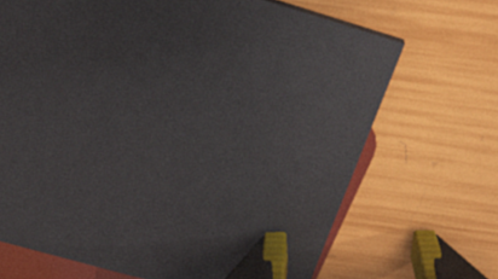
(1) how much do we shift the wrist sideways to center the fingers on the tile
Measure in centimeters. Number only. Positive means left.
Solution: +5.1
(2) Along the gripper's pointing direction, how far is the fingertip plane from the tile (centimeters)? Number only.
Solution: 0.5
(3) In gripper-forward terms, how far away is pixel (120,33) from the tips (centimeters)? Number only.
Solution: 0.7
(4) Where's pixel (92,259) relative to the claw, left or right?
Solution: left
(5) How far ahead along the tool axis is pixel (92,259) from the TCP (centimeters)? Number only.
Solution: 0.6
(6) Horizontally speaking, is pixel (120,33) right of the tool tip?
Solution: No
